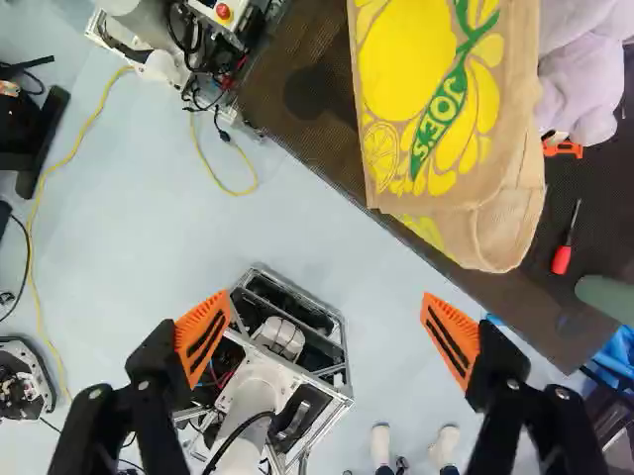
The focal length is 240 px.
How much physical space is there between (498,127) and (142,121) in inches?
55.38

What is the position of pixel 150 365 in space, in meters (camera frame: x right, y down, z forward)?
(-0.080, 0.054, 0.108)

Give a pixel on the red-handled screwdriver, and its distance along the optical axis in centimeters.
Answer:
(562, 259), 52.1 centimeters

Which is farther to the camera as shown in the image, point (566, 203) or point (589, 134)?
point (566, 203)

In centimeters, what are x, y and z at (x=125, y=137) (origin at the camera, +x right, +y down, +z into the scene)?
(-94.3, -52.2, 110.3)

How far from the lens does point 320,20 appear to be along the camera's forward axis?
0.444 meters

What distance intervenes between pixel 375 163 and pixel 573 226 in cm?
48.4

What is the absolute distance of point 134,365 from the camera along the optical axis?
0.349 ft

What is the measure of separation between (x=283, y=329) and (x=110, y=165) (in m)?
1.168

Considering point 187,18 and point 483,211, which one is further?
point 187,18

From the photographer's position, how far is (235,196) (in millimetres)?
1158

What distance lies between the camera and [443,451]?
147.2 centimetres

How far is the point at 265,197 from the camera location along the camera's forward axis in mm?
1155

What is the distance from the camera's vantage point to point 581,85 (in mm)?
350

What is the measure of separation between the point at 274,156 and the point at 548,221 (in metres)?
1.006

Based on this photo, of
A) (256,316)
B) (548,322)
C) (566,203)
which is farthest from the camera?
(256,316)

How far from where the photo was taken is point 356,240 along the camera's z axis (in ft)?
3.912

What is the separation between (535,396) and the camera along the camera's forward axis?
10.3 centimetres
